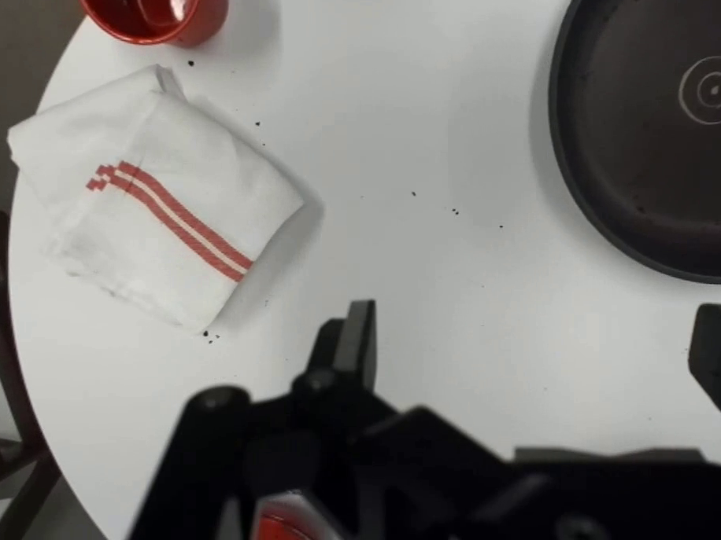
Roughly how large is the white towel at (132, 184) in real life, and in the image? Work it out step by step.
Physical size: about 22.3 cm
Opposite edges: (49, 109), (238, 281)
Apparent size = sqrt((238 - 49)^2 + (281 - 109)^2) = 256 px
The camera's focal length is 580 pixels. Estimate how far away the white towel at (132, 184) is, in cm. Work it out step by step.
Depth = focal length * physical size / apparent size = 580 * 22.3 / 256 = 50.5 cm
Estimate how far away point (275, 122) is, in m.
0.506
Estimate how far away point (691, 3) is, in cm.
47.5
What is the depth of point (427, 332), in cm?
55.2
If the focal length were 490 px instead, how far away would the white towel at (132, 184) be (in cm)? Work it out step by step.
Depth = focal length * physical size / apparent size = 490 * 22.3 / 256 = 42.7 cm
